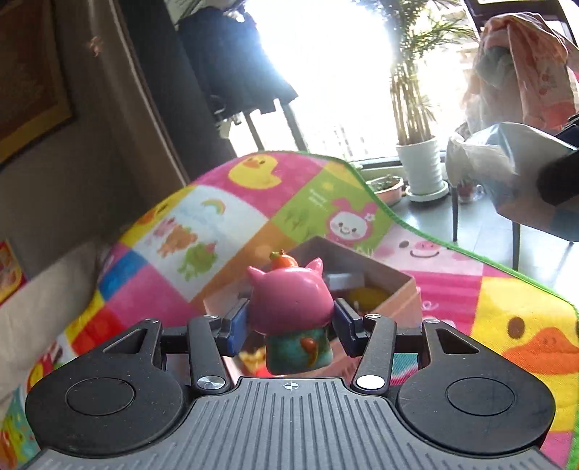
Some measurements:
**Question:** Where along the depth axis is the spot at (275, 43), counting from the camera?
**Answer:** It's roughly 2107 mm from the lens.

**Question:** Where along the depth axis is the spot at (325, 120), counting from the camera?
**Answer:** It's roughly 2433 mm from the lens.

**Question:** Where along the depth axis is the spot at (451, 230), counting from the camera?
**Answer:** It's roughly 1285 mm from the lens.

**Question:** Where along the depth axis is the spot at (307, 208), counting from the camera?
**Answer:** It's roughly 515 mm from the lens.

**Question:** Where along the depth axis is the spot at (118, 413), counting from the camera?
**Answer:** It's roughly 42 mm from the lens.

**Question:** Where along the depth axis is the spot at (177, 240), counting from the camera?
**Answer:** It's roughly 421 mm from the lens.

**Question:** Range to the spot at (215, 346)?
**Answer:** Depth: 80 mm.

